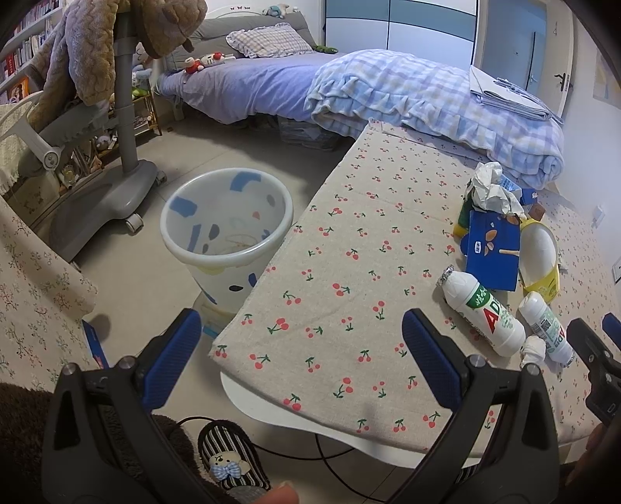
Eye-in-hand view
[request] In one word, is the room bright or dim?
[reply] Bright
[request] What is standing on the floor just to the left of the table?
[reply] It is a whitish, open-topped bin with coloured patches on it.
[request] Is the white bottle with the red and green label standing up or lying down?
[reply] It is lying on its side.
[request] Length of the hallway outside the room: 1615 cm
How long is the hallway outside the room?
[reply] 1615 cm
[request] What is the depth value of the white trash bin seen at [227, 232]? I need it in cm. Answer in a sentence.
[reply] The depth is 45.6 centimeters.
